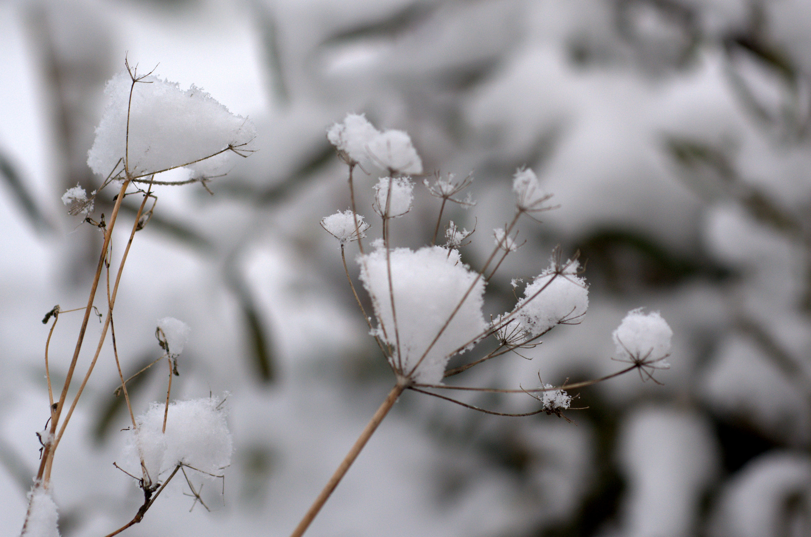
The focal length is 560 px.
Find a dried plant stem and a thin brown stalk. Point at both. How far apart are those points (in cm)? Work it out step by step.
Dried plant stem: pixel (82, 331), depth: about 14.3 cm
Thin brown stalk: pixel (104, 329), depth: about 15.5 cm
Offset across the image: about 0.1 cm
Depth offset = 15.5 - 14.3 = 1.2 cm
Straight-line distance = sqrt(offset across the image^2 + depth offset^2) = sqrt(0.1^2 + 1.2^2) = 1.2 cm
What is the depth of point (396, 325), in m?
0.173
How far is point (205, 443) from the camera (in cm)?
17.2
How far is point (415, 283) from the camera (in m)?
0.178
